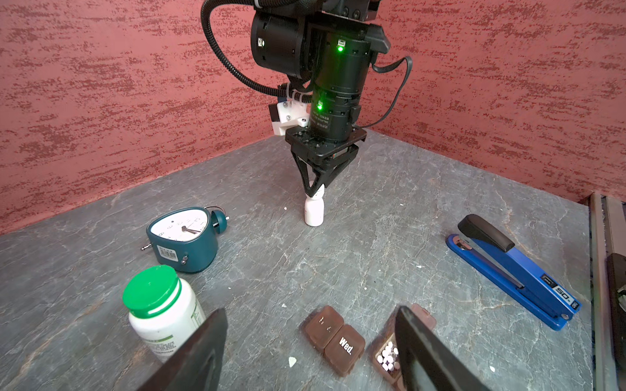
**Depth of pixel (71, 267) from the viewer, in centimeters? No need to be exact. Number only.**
33

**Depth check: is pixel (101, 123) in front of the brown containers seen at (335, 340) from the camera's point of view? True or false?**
False.

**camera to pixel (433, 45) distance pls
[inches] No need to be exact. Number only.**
23

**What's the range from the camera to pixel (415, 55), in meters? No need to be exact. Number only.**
0.62

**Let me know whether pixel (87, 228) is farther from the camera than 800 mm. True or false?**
False.

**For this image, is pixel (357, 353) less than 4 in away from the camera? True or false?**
False.

